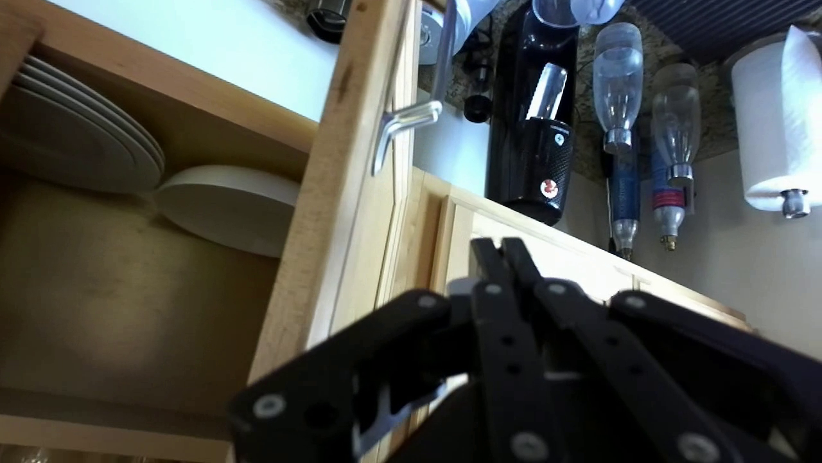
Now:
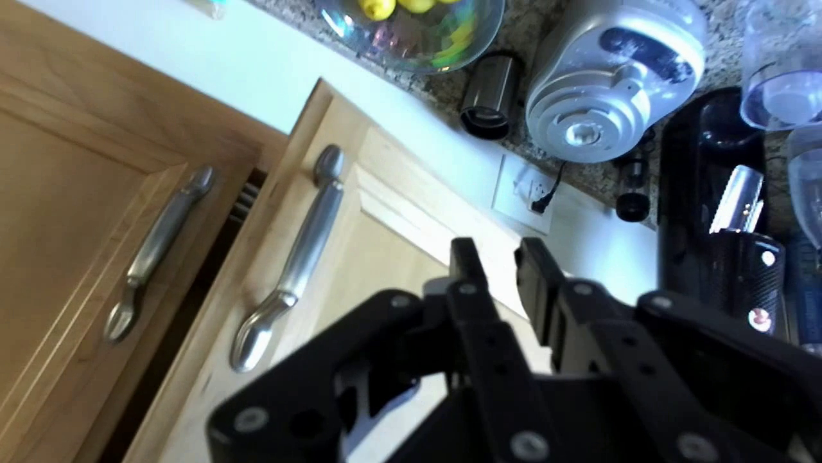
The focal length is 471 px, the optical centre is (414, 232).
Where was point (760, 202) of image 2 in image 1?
[561, 94]
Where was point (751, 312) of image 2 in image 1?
[543, 183]
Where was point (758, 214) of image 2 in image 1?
[558, 104]
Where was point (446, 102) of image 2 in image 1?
[294, 6]
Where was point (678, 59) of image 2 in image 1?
out of view
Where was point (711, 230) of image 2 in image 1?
[524, 121]
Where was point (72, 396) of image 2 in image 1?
out of view
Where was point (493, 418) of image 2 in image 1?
on the gripper
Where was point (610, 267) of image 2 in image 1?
[458, 165]
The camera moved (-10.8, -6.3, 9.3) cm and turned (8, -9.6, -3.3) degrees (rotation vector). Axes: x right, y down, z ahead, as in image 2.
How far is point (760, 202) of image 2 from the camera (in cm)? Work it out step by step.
In image 1: (561, 94)
Lens distortion: small
With the camera's turn undone = (561, 94) rotated by (-8, 9.6, 3.3) degrees = (654, 167)
Shift in x = 654 - 760 = -106 px
Pixels from centre = 654 - 414 = 240 px
Depth = (focal length * move right - pixels from centre * move ahead) / shift = (471 * (-10.8) - 240 * 9.3) / (-106) = (-5086.8 - 2232) / (-106) = -7318.8 / (-106) = 69.0 cm
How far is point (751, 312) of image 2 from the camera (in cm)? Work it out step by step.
In image 1: (543, 183)
Lens distortion: small
With the camera's turn undone = (543, 183) rotated by (-8, 9.6, 3.3) degrees = (633, 258)
Shift in x = 633 - 751 = -118 px
Pixels from centre = 633 - 414 = 219 px
Depth = (focal length * move right - pixels from centre * move ahead) / shift = (471 * (-10.8) - 219 * 9.3) / (-118) = (-5086.8 - 2036.7) / (-118) = -7123.5 / (-118) = 60.4 cm
